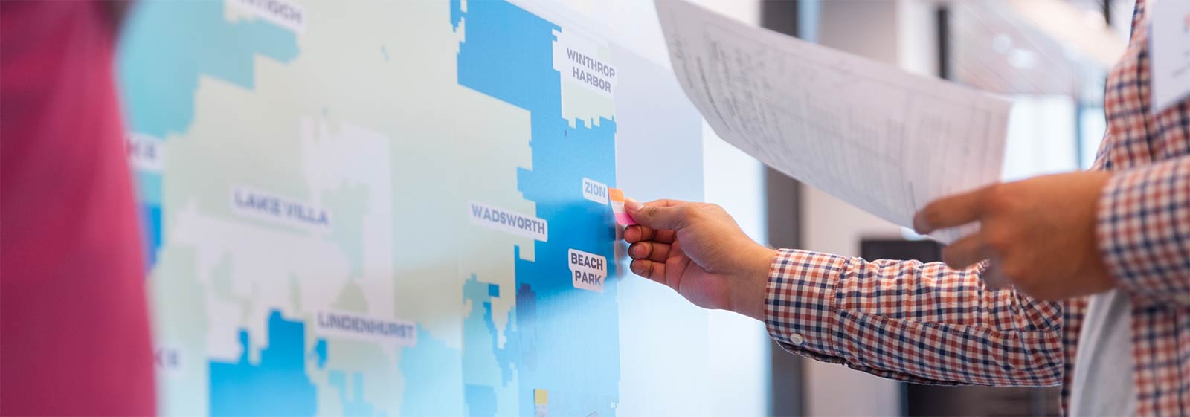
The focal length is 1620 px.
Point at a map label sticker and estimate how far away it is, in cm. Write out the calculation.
Location: (277, 208)
Endpoints: (231, 198), (330, 221)
Apparent size = √((330 - 231)² + (221 - 198)²) = 102 px
True size ≈ 9.0 cm
Distance = focal length × true size / apparent size = 1620 × 9.0 / 102 = 142.9 cm
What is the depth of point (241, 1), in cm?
142.2
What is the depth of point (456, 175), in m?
1.660
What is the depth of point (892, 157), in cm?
156.4
